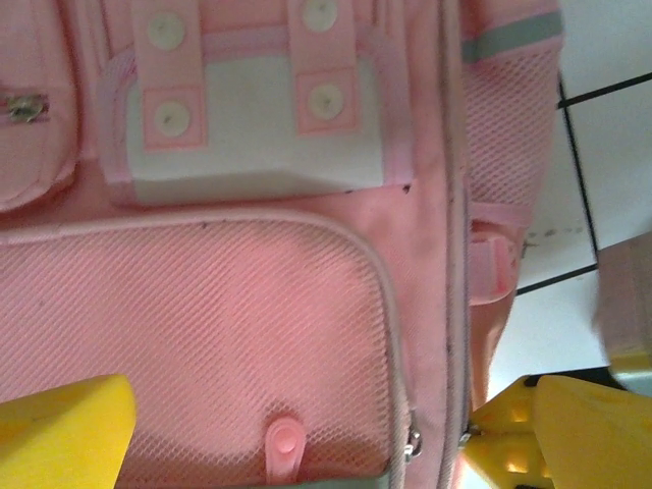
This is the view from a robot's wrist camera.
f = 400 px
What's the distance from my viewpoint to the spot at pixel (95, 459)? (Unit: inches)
3 in.
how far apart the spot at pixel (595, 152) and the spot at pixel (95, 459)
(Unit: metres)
0.28 m.
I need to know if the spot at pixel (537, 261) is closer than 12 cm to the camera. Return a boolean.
False
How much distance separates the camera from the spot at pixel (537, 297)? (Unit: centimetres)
24 cm.
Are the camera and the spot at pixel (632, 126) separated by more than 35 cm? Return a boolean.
False
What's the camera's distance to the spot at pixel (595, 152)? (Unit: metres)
0.23 m.
